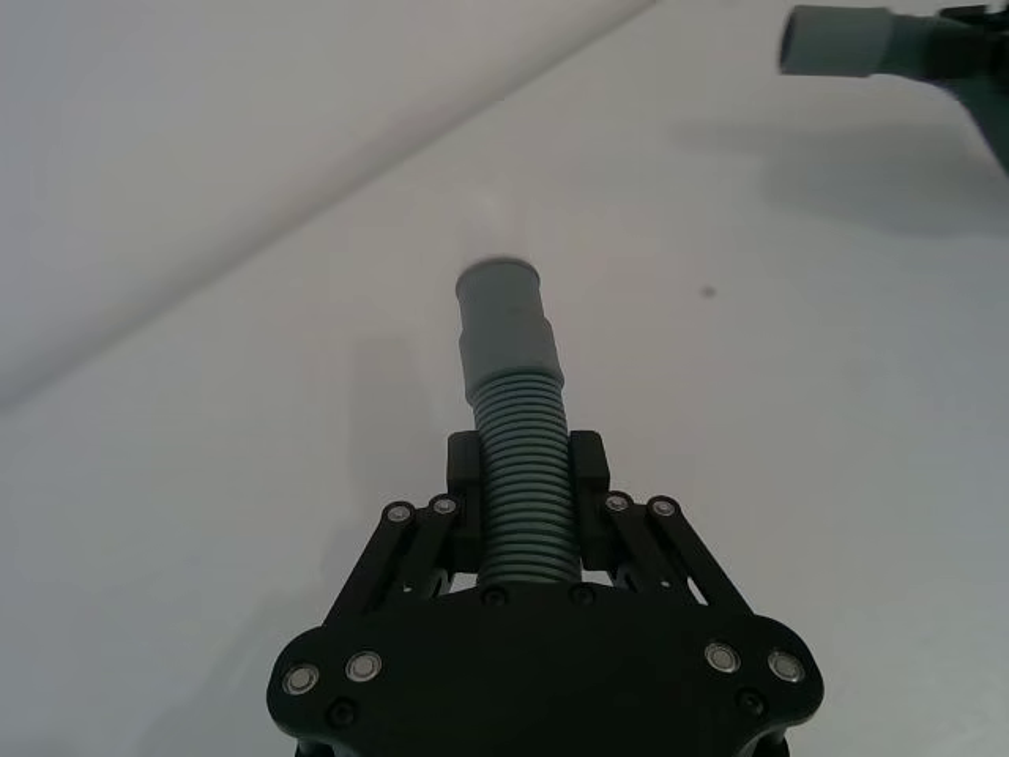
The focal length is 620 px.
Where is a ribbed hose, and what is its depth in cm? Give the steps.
Location: (530, 544)
Opposite edges: (486, 478), (568, 475)
Size in the image = √((568 − 486)² + (478 − 475)²) = 82 px
Real size ≈ 2.1 cm
Distance from the camera = focal length × real size ÷ size in the image = 620 × 2.1 ÷ 82 = 15.9 cm
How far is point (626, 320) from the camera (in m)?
0.266
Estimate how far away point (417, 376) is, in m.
0.238
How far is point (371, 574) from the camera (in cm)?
13.1
